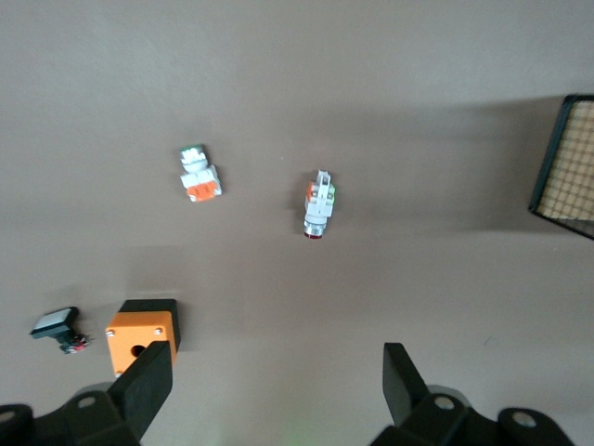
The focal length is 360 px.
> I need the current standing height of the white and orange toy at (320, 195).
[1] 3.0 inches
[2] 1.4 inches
2
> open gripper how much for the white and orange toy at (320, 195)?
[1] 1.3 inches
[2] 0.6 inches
1
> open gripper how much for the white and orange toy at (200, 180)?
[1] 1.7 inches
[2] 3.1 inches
1
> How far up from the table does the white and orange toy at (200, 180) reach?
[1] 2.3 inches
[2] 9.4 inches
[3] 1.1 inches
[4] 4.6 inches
3
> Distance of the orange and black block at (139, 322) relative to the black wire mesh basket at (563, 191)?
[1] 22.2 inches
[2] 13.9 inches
1
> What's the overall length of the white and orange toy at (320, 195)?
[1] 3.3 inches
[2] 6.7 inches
1
